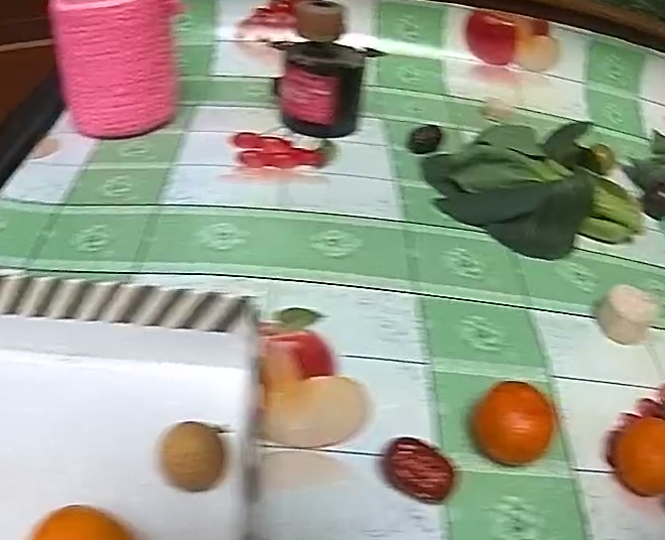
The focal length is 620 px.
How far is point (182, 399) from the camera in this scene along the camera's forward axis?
0.738ft

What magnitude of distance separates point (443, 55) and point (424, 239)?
0.858 ft

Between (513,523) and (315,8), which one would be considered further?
(315,8)

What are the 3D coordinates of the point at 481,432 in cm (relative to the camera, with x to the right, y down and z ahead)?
(5.7, 5.9, 22.3)

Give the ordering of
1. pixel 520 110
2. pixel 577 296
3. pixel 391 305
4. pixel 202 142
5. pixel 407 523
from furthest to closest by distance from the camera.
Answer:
pixel 520 110, pixel 202 142, pixel 577 296, pixel 391 305, pixel 407 523

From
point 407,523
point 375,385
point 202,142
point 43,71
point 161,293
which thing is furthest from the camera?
point 43,71

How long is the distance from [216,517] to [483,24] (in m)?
0.476

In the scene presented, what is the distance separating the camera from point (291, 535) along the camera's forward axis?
0.631 ft

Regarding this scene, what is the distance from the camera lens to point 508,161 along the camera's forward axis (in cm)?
36.6

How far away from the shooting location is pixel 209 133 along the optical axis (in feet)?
1.351

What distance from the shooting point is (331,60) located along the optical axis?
39.4 centimetres

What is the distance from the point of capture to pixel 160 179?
0.359 meters

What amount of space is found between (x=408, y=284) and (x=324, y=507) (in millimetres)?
130

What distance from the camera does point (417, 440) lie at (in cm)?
21.2

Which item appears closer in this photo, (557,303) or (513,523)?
(513,523)

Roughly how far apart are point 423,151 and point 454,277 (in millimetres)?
132

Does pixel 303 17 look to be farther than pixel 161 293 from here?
Yes

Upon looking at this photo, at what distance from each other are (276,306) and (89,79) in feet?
0.693

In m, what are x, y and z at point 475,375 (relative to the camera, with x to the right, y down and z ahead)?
(0.062, 0.043, 0.261)

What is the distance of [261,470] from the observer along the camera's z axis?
0.693 ft

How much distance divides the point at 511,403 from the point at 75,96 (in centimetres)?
32.9

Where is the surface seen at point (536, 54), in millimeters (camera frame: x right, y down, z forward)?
(184, -202, 521)

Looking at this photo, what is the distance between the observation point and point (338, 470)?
0.215m
